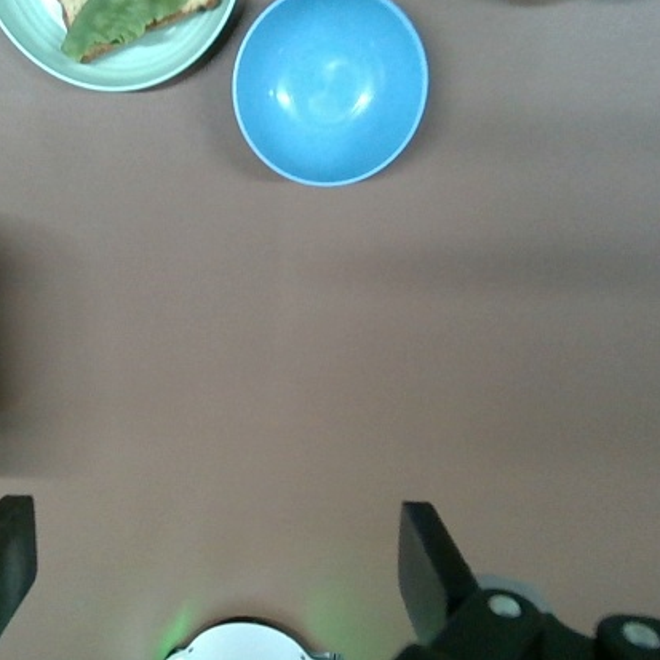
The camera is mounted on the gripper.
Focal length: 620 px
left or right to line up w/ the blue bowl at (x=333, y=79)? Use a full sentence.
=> The side of the gripper that the blue bowl at (x=333, y=79) is on is the right.
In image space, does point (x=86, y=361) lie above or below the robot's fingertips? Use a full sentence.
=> In the image, point (x=86, y=361) is above the robot's fingertips.
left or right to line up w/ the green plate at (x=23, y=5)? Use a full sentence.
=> The side of the gripper that the green plate at (x=23, y=5) is on is the left.
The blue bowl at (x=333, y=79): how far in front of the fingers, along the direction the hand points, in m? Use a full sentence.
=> The approach-axis offset between the TCP and the blue bowl at (x=333, y=79) is 0.320 metres.
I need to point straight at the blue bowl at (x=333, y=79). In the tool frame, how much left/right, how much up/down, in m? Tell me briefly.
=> You'd move 0.067 metres to the right and 0.202 metres up.
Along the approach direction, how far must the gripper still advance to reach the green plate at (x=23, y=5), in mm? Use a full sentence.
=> The approach-axis offset between the TCP and the green plate at (x=23, y=5) is 324 millimetres.
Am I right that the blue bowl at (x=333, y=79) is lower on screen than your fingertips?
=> No.
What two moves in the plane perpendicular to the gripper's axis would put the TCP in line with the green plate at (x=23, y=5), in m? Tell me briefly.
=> Move 0.167 metres to the left and 0.258 metres up.
